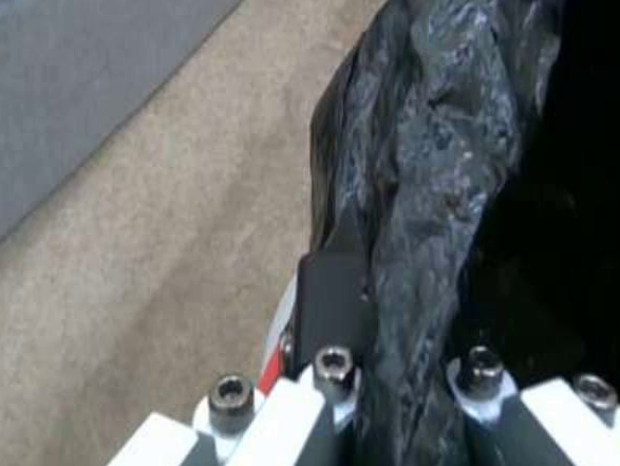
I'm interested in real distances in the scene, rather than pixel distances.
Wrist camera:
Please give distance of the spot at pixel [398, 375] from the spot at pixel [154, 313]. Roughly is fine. Approx. 17 inches
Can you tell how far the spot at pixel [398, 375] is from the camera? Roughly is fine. Approx. 4 inches
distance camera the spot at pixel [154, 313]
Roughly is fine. Approx. 19 inches
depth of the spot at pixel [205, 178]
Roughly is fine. Approx. 23 inches
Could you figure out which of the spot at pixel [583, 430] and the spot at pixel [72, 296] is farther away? The spot at pixel [72, 296]
